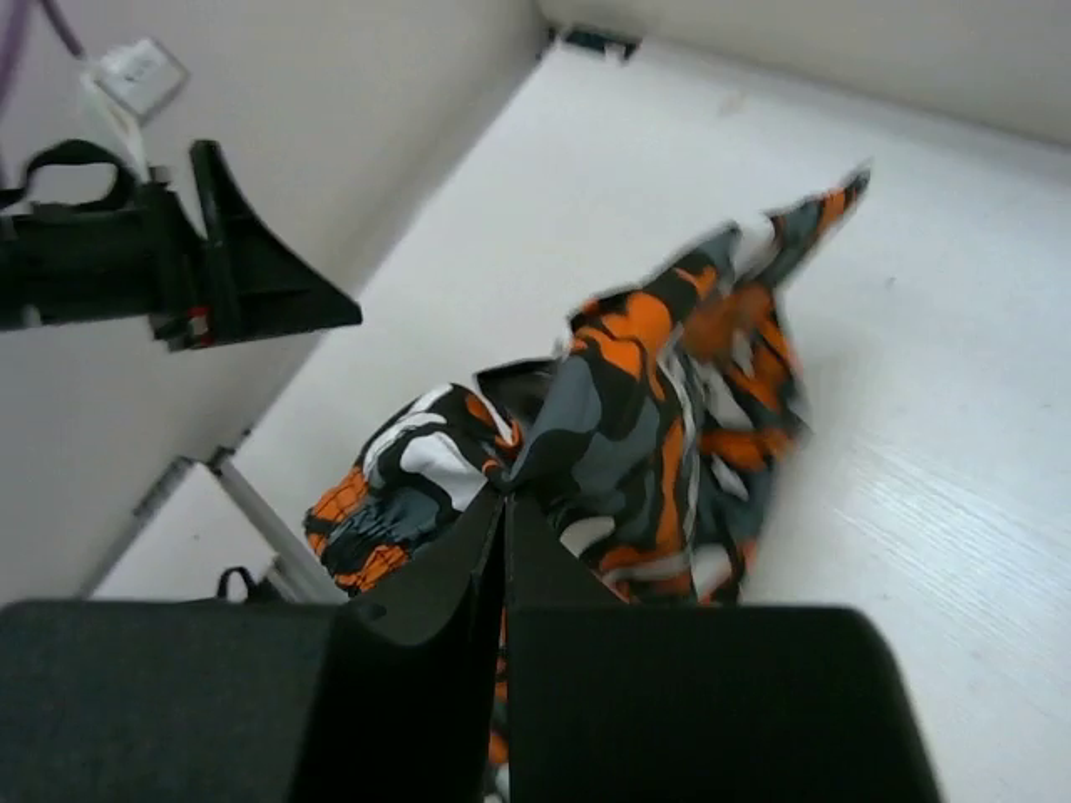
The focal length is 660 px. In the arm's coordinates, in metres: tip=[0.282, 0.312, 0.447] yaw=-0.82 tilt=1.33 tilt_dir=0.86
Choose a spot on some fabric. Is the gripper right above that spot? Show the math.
Fabric: pixel (599, 417)
Where the gripper would land: (740, 637)
Gap right in the image ≈ 0.019 m (measured parallel to the ground, though from here the point appears left of the landing spot)
Gap up in the image ≈ 0.017 m
Image right, in the arm's axes = (cos(yaw), sin(yaw)) = (cos(-0.82), sin(-0.82)) = (0.682, -0.731)
Image up, in the arm's axes = (-sin(yaw), cos(yaw)) = (0.731, 0.682)
Move = gap right · image right + gap up · image up = 0.019 · (0.682, -0.731) + 0.017 · (0.731, 0.682) = (0.025, -0.002) m
New position = tip + move = (0.282, 0.312) + (0.025, -0.002) = (0.307, 0.310) m
Distance to move = √(0.025² + (-0.002)²) = 0.025 m
Lined up (within 0.02 m)? 0.025 ≥ 0.02, so no
